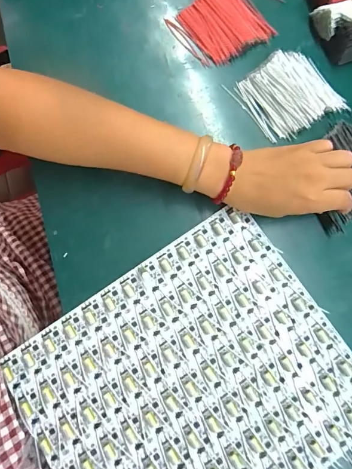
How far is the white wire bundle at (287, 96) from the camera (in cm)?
39.8
